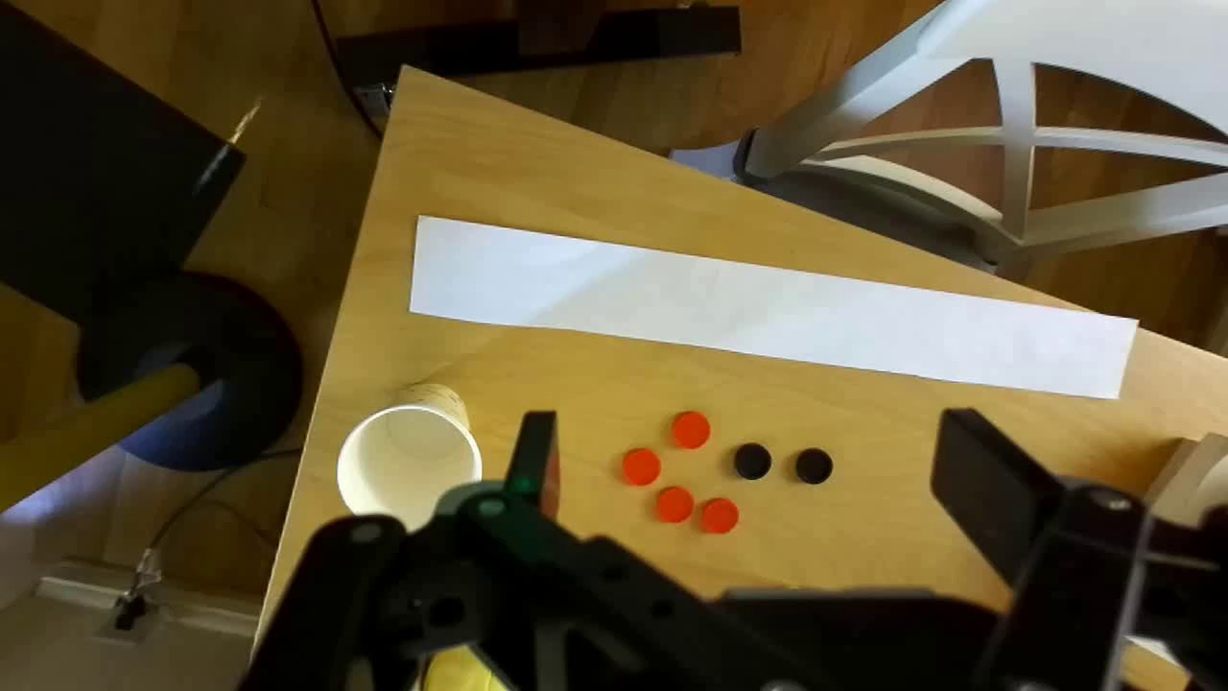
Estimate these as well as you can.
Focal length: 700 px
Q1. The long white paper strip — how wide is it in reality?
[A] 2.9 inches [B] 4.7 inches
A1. [A] 2.9 inches

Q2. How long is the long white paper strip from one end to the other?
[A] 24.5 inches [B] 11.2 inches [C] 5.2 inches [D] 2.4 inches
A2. [A] 24.5 inches

